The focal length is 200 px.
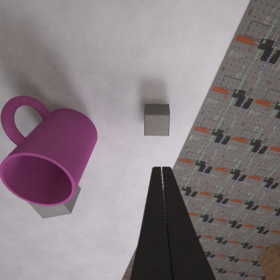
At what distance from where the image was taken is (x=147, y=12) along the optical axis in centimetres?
18.9

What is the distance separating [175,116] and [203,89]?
45mm

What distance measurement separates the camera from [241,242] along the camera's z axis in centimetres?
188.4

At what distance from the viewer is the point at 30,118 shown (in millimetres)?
263

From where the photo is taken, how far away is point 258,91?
1.08 metres

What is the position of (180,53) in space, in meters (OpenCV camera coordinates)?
(0.042, -0.089, 0.206)

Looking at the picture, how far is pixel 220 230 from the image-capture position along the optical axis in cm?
179.8

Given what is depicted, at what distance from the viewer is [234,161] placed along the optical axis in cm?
135.8

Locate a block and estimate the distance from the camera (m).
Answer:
[156,119], 0.220 m

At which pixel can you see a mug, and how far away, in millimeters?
(50,142), 195 millimeters

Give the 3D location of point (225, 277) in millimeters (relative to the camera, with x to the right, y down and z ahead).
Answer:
(955, 1526, 2275)

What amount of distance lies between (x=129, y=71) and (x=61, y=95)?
0.287ft

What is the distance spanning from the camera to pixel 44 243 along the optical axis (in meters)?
0.43

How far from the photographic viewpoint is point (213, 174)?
1.44 m
